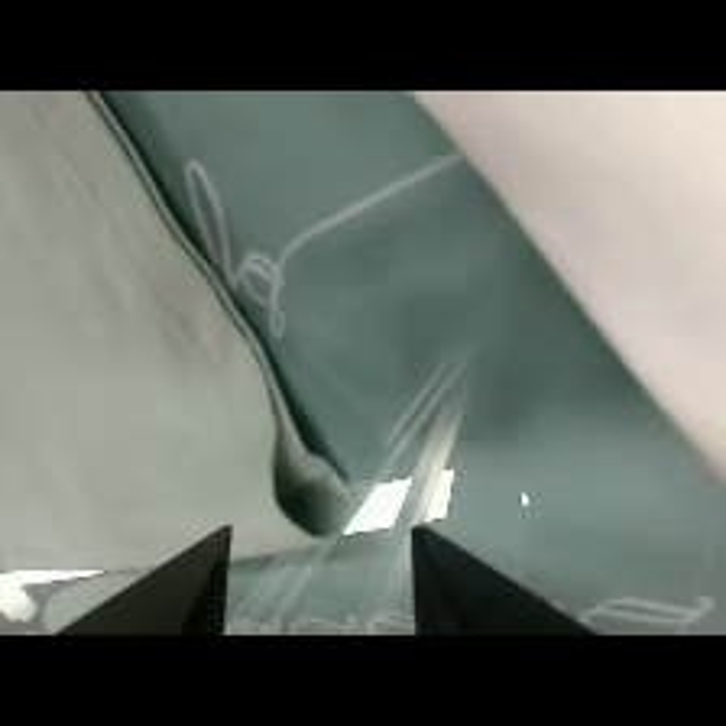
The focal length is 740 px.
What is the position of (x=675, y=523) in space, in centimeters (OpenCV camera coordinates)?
(8.2, 2.8, 17.0)

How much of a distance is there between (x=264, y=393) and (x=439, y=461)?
0.175 ft

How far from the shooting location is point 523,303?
15.6 cm

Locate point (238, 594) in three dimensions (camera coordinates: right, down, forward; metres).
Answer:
(-0.029, 0.072, 0.280)

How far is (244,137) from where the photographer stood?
167 millimetres

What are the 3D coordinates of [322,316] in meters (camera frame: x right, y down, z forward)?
(0.002, -0.022, 0.185)

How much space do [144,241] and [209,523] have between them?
0.106 m

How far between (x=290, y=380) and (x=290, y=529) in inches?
2.46

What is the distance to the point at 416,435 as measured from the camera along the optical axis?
193mm

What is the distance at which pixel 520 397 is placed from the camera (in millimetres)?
171

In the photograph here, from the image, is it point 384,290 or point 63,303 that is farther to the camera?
point 63,303

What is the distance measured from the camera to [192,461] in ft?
0.808

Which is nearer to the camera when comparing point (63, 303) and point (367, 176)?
point (367, 176)

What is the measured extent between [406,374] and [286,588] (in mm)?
113

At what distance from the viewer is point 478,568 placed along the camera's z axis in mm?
165

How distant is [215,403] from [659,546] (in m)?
0.126

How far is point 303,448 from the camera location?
21.6cm

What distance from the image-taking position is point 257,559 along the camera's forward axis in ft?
0.855

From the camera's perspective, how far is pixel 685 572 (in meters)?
0.177

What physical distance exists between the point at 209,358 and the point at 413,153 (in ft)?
0.296
